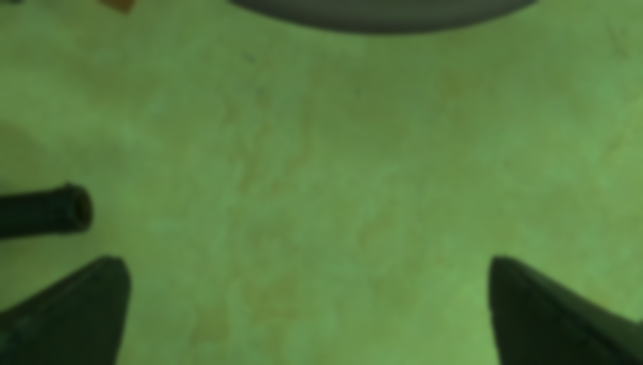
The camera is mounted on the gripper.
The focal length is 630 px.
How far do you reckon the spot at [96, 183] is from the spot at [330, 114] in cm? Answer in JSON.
{"answer_cm": 17.9}
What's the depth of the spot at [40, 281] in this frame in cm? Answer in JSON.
{"answer_cm": 45.8}
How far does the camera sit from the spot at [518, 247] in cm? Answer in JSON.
{"answer_cm": 41.3}
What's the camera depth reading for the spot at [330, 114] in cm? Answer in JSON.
{"answer_cm": 44.0}
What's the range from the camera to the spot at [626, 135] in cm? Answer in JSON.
{"answer_cm": 41.1}
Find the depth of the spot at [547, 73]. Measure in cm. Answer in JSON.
{"answer_cm": 42.2}
